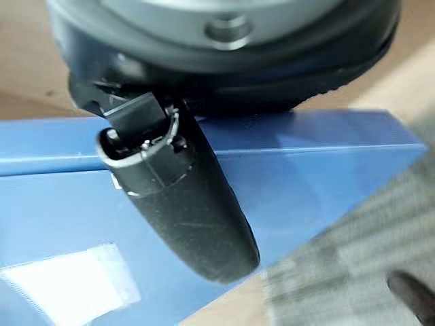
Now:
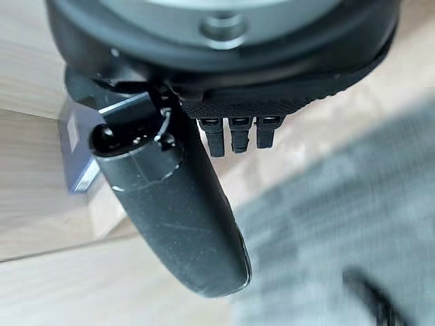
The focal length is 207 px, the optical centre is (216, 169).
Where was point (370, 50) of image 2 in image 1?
on the gripper
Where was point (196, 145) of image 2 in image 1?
on the gripper
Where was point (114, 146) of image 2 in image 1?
on the gripper
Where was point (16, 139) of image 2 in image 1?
hidden
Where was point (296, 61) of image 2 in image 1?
on the gripper
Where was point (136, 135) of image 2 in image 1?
on the gripper
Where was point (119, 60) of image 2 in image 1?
on the gripper
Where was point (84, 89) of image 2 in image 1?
on the gripper
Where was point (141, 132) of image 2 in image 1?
on the gripper
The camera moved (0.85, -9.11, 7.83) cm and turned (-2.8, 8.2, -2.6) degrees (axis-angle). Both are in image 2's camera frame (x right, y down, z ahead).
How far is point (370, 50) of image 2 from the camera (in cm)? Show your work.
Same point in image 1: it moves with the camera, so can't triangulate
Depth ≈ 4.9 cm
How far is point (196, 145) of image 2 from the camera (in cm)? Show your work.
Same point in image 1: it moves with the camera, so can't triangulate
Depth ≈ 6.7 cm
